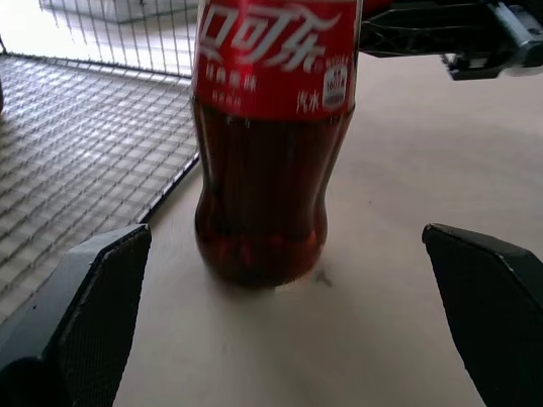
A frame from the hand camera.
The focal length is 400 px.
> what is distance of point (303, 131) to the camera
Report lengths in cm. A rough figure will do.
I'd say 14 cm.
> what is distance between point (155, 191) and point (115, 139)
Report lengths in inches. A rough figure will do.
Somewhere around 3 in.
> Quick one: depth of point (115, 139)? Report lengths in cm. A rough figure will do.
Approximately 29 cm.
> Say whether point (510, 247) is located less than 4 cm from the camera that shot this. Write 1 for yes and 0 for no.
0
